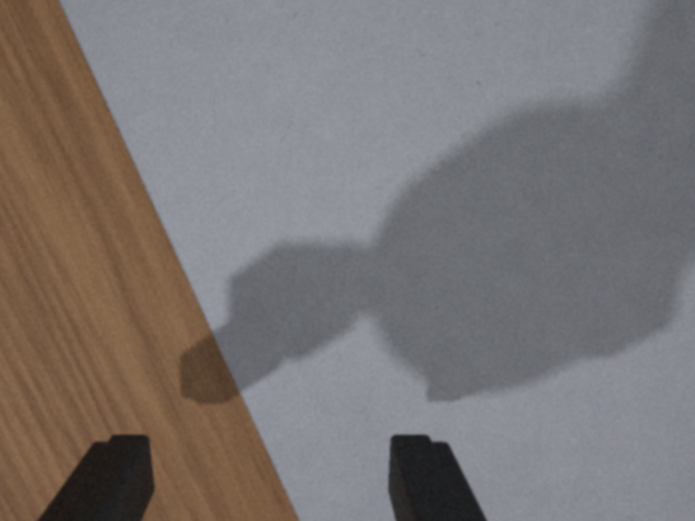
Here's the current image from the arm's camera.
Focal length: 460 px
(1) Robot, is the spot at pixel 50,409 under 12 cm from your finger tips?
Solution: yes
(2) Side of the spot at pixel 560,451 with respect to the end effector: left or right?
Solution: right
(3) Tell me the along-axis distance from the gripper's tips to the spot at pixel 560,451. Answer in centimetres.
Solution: 3.0
